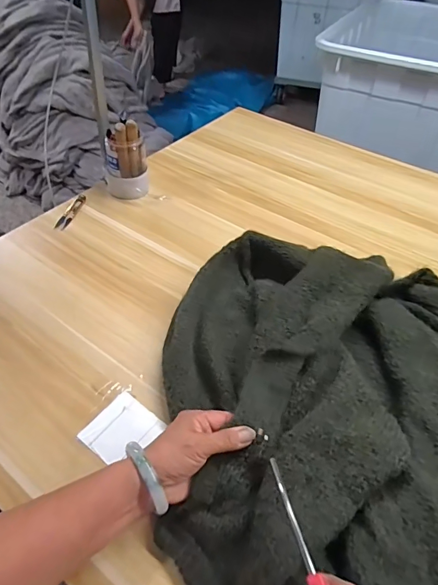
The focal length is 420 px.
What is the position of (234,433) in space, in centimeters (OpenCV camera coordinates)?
(1.5, 14.2, 42.6)

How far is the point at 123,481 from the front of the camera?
0.378 metres

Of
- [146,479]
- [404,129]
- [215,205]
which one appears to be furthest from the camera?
[404,129]

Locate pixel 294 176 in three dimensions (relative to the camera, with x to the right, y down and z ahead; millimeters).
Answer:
(169, -260, 935)

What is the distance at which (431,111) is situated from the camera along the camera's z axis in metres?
1.386

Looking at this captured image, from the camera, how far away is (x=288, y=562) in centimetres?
35.6

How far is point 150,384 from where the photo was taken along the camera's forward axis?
0.527m

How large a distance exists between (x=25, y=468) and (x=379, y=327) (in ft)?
1.502

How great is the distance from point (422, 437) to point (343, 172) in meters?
0.653

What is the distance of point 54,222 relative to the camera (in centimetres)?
72.8

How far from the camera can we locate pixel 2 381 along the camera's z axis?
50.5 cm

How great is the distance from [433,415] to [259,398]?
0.199 metres

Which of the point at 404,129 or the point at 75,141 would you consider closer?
the point at 404,129

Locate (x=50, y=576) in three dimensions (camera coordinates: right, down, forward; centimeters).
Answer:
(-13.8, 23.2, 34.5)

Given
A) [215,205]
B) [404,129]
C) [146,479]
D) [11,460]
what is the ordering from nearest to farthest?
[146,479] < [11,460] < [215,205] < [404,129]

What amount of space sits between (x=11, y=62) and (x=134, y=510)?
6.602 feet

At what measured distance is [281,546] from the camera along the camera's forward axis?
0.364 meters

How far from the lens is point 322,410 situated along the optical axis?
0.442 metres

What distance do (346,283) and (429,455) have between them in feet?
0.734

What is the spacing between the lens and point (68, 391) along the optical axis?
509mm

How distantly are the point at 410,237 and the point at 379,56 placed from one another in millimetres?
916

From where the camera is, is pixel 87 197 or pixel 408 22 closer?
pixel 87 197

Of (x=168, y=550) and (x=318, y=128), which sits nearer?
(x=168, y=550)
